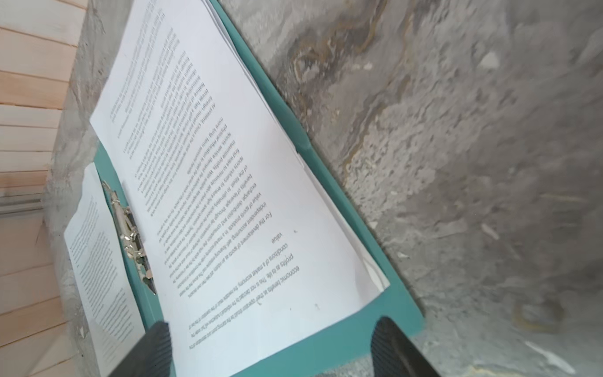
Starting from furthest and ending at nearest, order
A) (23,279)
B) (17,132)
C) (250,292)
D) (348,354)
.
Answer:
(23,279) > (17,132) > (250,292) > (348,354)

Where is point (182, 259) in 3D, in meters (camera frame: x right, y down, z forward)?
(-0.103, 0.057, 0.248)

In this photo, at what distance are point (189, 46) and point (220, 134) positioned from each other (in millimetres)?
74

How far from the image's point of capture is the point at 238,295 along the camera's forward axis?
0.21m

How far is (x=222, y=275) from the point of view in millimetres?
215

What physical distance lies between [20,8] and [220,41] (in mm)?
373

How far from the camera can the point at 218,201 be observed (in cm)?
20.9

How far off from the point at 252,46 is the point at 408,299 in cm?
15.5

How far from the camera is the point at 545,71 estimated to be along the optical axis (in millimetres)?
106

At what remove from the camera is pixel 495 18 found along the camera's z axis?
11.1cm

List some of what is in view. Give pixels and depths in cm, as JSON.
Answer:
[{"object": "files", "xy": [229, 183], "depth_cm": 20.1}, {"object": "folder", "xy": [321, 362], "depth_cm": 17.0}, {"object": "grey marble tabletop", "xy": [503, 138], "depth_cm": 11.4}, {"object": "metal clip", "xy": [132, 236], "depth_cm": 30.6}]

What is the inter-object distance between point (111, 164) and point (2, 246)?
0.49 m

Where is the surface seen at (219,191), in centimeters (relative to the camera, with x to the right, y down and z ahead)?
(-6.0, 0.2, 20.8)

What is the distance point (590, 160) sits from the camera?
10.3 cm

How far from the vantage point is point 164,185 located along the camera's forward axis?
0.26 m

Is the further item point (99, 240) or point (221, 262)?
point (99, 240)

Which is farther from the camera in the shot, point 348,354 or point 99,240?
point 99,240

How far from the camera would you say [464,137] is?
121mm
